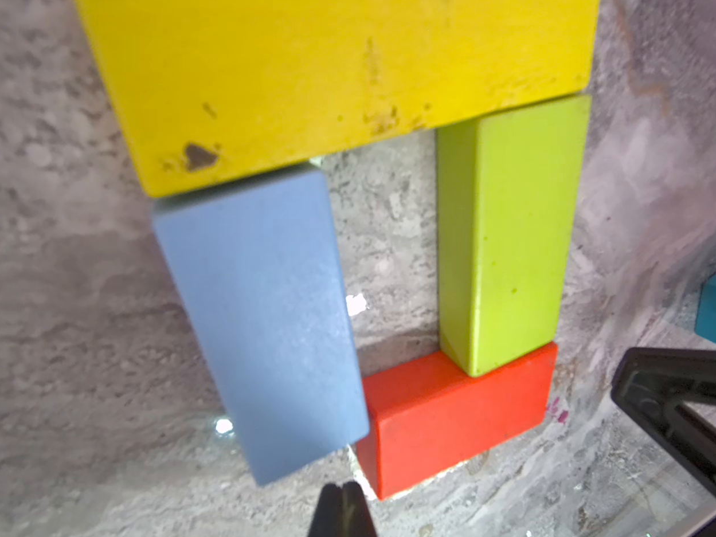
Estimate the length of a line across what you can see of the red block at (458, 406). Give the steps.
True size ≈ 3.2 cm
Edge pixels: (435, 353), (479, 453)
Apparent size = √((479 − 435)² + (453 − 353)²) = 109 px
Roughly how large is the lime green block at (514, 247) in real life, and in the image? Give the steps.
True size ≈ 6.0 cm
Edge pixels: (513, 110), (516, 358)
Apparent size = √((516 − 513)² + (358 − 110)²) = 248 px
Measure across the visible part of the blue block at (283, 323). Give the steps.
True size ≈ 2.8 cm
Edge pixels: (199, 344), (345, 308)
Apparent size = √((345 − 199)² + (344 − 308)²) = 150 px
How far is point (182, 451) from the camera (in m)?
0.092
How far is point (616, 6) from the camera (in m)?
0.094
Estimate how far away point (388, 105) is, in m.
0.065
